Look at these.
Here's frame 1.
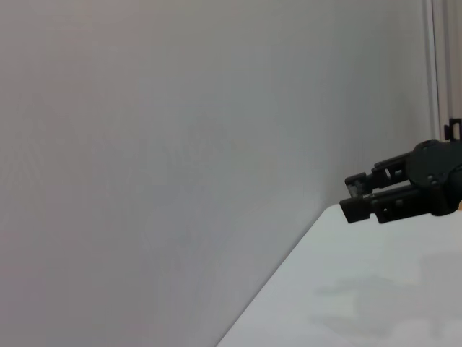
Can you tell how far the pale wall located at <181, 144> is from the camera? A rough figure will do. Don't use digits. Four hundred twenty-one millimetres.
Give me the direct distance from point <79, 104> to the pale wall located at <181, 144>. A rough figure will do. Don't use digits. One hundred fourteen millimetres.
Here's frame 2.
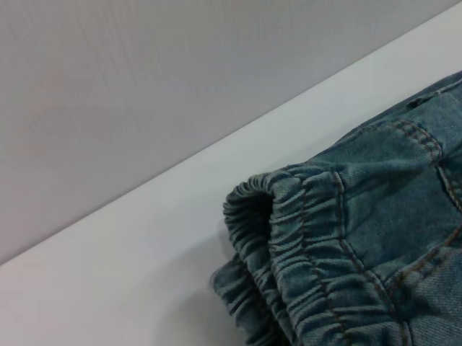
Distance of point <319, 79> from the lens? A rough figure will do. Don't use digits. Three hundred forty-five millimetres.
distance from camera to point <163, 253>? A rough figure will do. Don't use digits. Two hundred sixty-nine millimetres.
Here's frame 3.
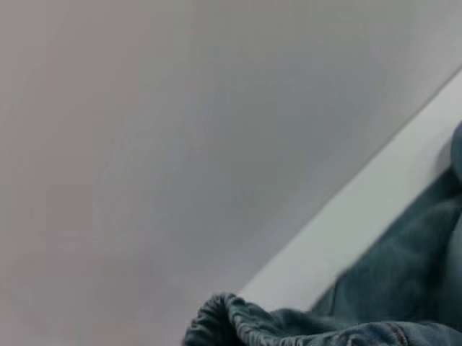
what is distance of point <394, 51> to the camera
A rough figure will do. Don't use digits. Four hundred sixty-six millimetres.
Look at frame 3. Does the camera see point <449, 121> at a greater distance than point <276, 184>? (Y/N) Y.
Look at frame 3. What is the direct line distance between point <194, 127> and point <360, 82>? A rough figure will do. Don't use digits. Two hundred nine millimetres.
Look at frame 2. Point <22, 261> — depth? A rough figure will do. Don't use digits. Two hundred eighty-four millimetres.
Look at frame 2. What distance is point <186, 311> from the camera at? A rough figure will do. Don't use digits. Two hundred forty-four millimetres.
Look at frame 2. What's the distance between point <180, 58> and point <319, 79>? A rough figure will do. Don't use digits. One hundred twenty-seven millimetres.
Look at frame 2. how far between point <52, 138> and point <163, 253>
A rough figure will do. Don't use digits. Ninety-five millimetres.
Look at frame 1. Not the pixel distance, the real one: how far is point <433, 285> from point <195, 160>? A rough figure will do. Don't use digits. Two hundred seventy-six millimetres.
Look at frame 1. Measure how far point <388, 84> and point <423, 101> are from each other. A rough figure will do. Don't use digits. Two hundred eleven millimetres.
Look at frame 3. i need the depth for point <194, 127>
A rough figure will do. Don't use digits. Three hundred twenty-five millimetres.
